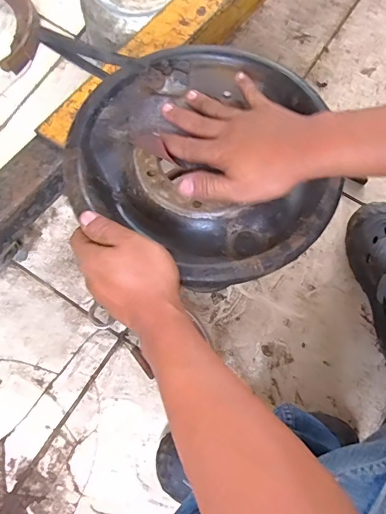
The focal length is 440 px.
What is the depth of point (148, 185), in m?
0.414
